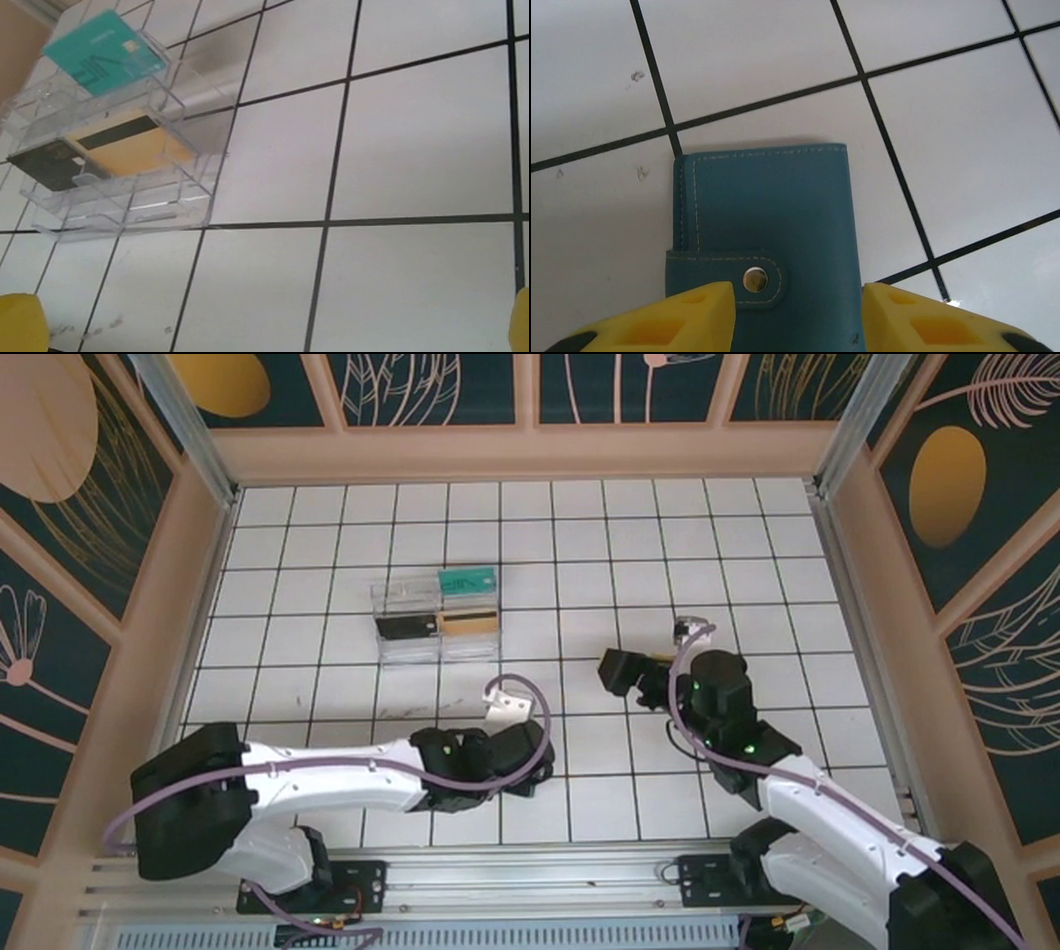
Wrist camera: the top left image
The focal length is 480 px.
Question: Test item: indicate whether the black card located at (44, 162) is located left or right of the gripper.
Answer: Left.

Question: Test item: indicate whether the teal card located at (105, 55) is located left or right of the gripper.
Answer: Left.

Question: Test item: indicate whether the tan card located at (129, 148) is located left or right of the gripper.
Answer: Left.

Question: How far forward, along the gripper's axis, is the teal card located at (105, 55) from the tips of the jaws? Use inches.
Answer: 10.1in.

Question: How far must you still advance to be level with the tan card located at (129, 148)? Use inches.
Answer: 9.3in.

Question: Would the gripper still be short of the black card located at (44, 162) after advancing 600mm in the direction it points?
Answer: No.

